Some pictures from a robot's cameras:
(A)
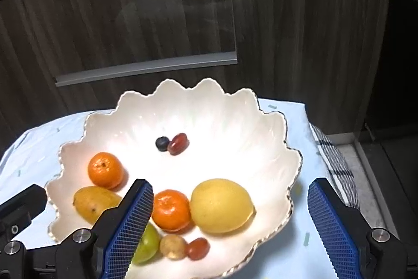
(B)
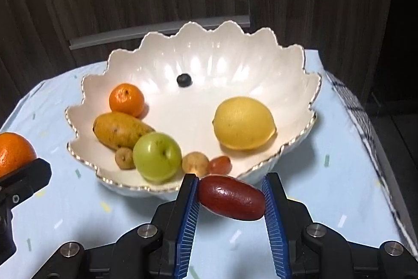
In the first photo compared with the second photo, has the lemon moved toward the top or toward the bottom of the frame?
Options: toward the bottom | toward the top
toward the bottom

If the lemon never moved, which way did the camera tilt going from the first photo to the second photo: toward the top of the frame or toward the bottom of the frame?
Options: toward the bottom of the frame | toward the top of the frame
toward the bottom of the frame

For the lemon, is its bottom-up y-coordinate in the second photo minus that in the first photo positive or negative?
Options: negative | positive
positive

